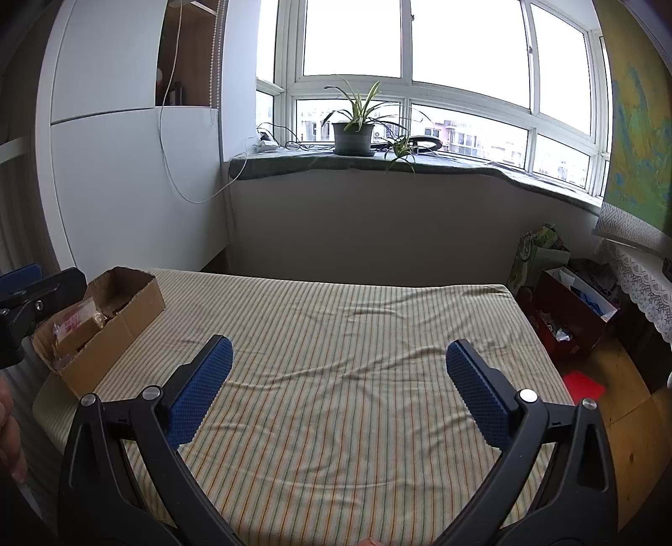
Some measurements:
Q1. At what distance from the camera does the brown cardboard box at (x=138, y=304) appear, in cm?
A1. 31.5 centimetres

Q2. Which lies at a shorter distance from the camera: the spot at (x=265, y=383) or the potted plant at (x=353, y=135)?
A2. The spot at (x=265, y=383)

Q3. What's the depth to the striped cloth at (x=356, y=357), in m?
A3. 0.323 metres

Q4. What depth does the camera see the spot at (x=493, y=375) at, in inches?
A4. 2.8 inches

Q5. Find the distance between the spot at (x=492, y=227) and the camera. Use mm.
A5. 776 millimetres

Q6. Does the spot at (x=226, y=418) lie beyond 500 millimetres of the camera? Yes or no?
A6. No

